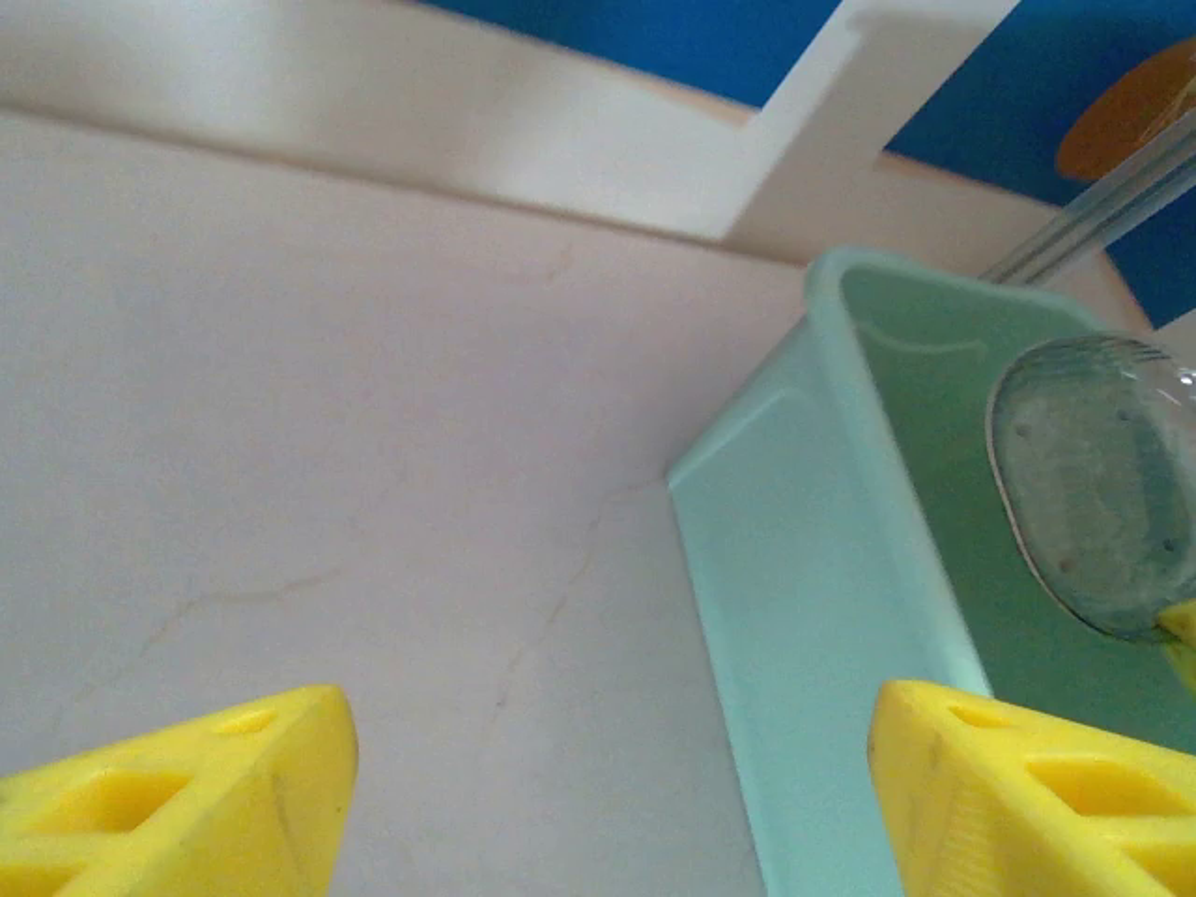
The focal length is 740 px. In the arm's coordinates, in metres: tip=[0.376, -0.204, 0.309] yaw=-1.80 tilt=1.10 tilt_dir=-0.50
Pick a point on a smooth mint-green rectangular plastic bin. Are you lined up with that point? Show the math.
Smooth mint-green rectangular plastic bin: pixel (853, 559)
Going straight down, the gripper lands at: (305, 871)
Offset right in the picture ≈ 0.191 m
Offset up in the picture ≈ 0.118 m
Picture right, in the arm's axes = (cos(yaw), sin(yaw)) = (cos(-1.80), sin(-1.80)) = (-0.227, -0.974)
Picture up, in the arm's axes = (-sin(yaw), cos(yaw)) = (0.974, -0.227)
Move = offset right × picture right + offset up × picture up = 0.191 × (-0.227, -0.974) + 0.118 × (0.974, -0.227) = (0.072, -0.213) m
Goal = tip + move = (0.376, -0.204) + (0.072, -0.213) = (0.448, -0.417) m
Length of the move = √(0.072² + (-0.213)²) = 0.225 m
Lined up (within 0.02 m)? 0.225 ≥ 0.02, so no
